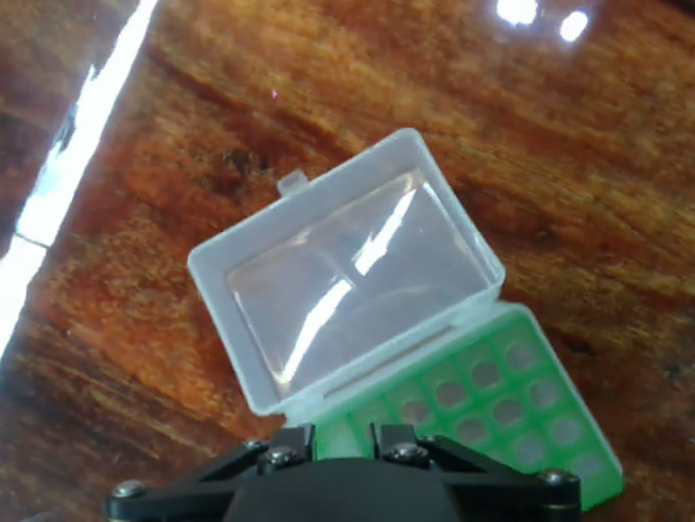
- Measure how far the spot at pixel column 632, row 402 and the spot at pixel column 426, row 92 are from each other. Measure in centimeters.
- 22.5 centimeters
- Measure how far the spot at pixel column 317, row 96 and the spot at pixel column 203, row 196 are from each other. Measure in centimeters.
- 9.4 centimeters
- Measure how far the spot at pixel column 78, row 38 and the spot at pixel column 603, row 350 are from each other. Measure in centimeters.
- 37.5 centimeters
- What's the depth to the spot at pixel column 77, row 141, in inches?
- 16.3 inches
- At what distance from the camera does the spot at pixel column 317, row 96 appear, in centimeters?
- 40.1 centimeters
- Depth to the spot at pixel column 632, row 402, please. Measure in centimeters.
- 39.6 centimeters
